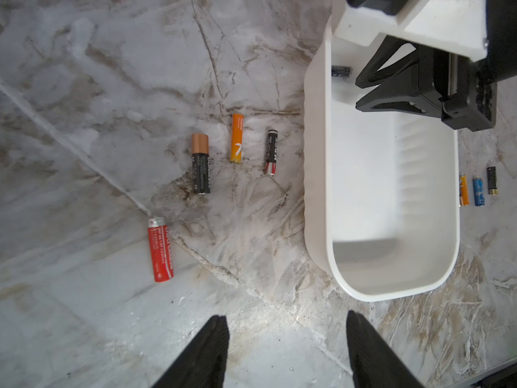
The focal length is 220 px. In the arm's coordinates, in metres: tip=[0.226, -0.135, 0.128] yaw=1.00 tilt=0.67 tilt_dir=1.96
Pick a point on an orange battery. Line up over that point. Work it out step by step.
Orange battery: at (238, 119)
Spot straight below the gripper: (236, 268)
Gap right in the image ≈ -0.001 m
Gap up in the image ≈ 0.128 m
Image right, in the arm's axes = (cos(yaw), sin(yaw)) = (cos(1.00), sin(1.00)) = (0.540, 0.841)
Image up, in the arm's axes = (-sin(yaw), cos(yaw)) = (-0.841, 0.540)
Move = gap right * image right + gap up * image up = -0.001 * (0.540, 0.841) + 0.128 * (-0.841, 0.540) = (-0.108, 0.068) m
New position = tip + move = (0.226, -0.135) + (-0.108, 0.068) = (0.118, -0.067) m
Length of the move = sqrt((-0.108)^2 + 0.068^2) = 0.128 m
Already lined up (within 0.02 m)? 0.128 >= 0.02, so no
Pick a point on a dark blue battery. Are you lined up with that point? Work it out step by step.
Dark blue battery: at (478, 183)
Spot straight below the gripper: (236, 268)
Gap right in the image ≈ 0.372 m
Gap up in the image ≈ 0.093 m
Image right, in the arm's axes = (cos(yaw), sin(yaw)) = (cos(1.00), sin(1.00)) = (0.540, 0.841)
Image up, in the arm's axes = (-sin(yaw), cos(yaw)) = (-0.841, 0.540)
Move = gap right * image right + gap up * image up = 0.372 * (0.540, 0.841) + 0.093 * (-0.841, 0.540) = (0.123, 0.363) m
New position = tip + move = (0.226, -0.135) + (0.123, 0.363) = (0.349, 0.228) m
Length of the move = sqrt(0.123^2 + 0.363^2) = 0.383 m
Lined up (within 0.02 m)? 0.383 >= 0.02, so no
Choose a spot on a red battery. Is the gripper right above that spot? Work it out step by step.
Red battery: at (157, 225)
Spot straight below the gripper: (236, 268)
Gap right in the image ≈ -0.064 m
Gap up in the image ≈ 0.039 m
Image right, in the arm's axes = (cos(yaw), sin(yaw)) = (cos(1.00), sin(1.00)) = (0.540, 0.841)
Image up, in the arm's axes = (-sin(yaw), cos(yaw)) = (-0.841, 0.540)
Move = gap right * image right + gap up * image up = -0.064 * (0.540, 0.841) + 0.039 * (-0.841, 0.540) = (-0.067, -0.033) m
New position = tip + move = (0.226, -0.135) + (-0.067, -0.033) = (0.159, -0.168) m
Length of the move = sqrt((-0.067)^2 + (-0.033)^2) = 0.075 m
Lined up (within 0.02 m)? 0.075 >= 0.02, so no
